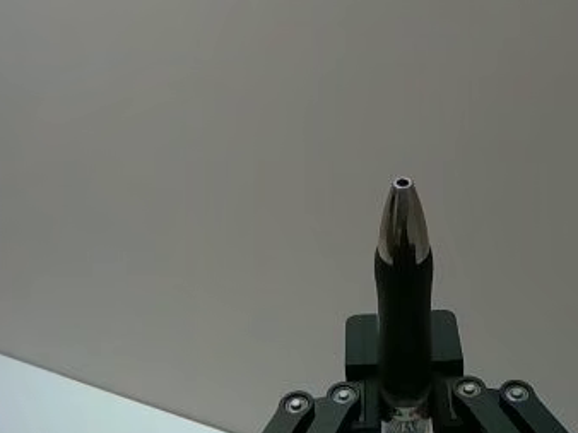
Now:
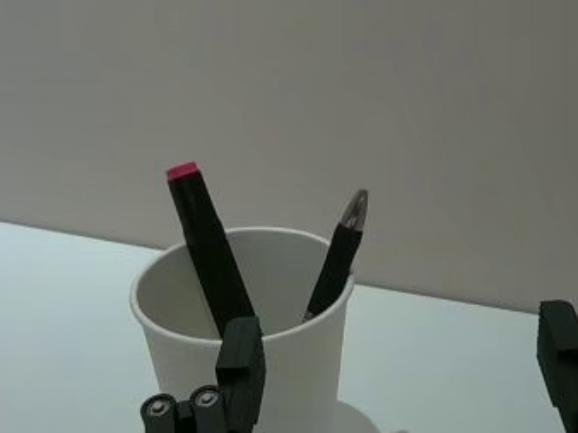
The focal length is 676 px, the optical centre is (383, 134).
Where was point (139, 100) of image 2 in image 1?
[273, 311]
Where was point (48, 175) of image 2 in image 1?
[203, 371]
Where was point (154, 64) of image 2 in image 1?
[284, 280]
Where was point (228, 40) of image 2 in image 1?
[347, 262]
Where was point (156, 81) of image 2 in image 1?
[287, 295]
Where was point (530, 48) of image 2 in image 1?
out of view
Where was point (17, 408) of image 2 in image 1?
out of view
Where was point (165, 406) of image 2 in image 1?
on the gripper
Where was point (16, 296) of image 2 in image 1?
out of view
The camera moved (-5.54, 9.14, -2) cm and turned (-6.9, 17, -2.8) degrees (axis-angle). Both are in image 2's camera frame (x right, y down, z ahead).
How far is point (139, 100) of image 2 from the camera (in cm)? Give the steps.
Same point in image 1: (273, 311)
Lens distortion: small
Without the rotation = (273, 311) rotated by (6.9, -17, 2.8) degrees = (48, 228)
Parallax in y = 228 - 100 = 128 px
Pixels from centre = 228 - 134 = 94 px
Depth = (focal length · move down - pixels from centre · move ahead) / parallax = (676 · 9.14 - 94 · (-2)) / 128 = (6178.64 - (-188)) / 128 = 6366.64 / 128 = 49.7 cm
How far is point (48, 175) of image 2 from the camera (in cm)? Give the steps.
Same point in image 1: (203, 371)
Lens distortion: small
Without the rotation = (203, 371) rotated by (6.9, -17, 2.8) degrees = (-38, 293)
Parallax in y = 293 - 175 = 118 px
Pixels from centre = 293 - 134 = 159 px
Depth = (focal length · move down - pixels from centre · move ahead) / parallax = (676 · 9.14 - 159 · (-2)) / 118 = (6178.64 - (-318)) / 118 = 6496.64 / 118 = 55.1 cm
